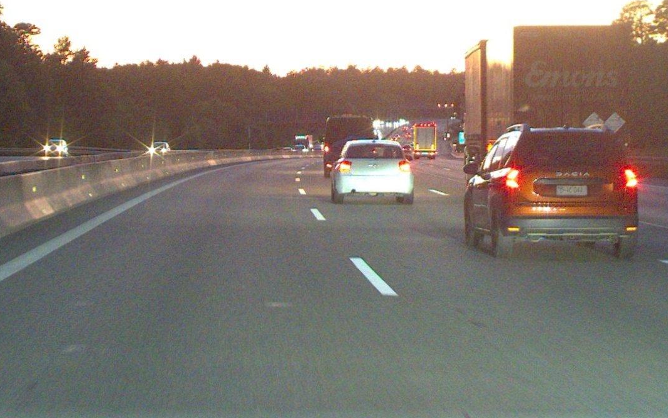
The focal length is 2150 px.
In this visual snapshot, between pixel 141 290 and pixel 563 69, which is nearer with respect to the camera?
pixel 141 290

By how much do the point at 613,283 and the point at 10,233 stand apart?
10.2m

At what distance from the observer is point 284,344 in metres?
16.0

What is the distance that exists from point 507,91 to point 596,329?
37.5 meters

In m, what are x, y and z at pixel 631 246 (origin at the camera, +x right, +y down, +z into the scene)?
(3.38, 0.42, 24.65)

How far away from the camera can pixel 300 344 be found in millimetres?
15981

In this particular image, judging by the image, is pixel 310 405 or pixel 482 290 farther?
pixel 482 290

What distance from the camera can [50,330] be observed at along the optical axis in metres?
16.9

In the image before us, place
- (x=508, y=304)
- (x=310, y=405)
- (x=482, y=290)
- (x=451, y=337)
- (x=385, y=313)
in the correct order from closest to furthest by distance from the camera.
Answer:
(x=310, y=405) < (x=451, y=337) < (x=385, y=313) < (x=508, y=304) < (x=482, y=290)

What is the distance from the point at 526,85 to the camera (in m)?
49.6

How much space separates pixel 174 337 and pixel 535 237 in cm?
900

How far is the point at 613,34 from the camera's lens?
4615 centimetres

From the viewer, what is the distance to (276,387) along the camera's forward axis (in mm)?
13229

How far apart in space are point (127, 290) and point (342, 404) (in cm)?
934

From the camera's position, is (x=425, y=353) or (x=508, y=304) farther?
(x=508, y=304)

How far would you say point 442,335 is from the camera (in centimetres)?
1692

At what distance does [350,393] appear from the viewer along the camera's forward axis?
1302 centimetres

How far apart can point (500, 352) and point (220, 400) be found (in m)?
3.71

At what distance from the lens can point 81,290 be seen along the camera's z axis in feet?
70.2

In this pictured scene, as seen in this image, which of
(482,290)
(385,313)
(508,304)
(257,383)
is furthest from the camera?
(482,290)

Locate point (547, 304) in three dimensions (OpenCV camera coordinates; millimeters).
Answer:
(1978, 882, 20134)

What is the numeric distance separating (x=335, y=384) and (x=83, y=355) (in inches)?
90.5

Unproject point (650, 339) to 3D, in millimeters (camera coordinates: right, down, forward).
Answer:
(2481, 1009, 17023)
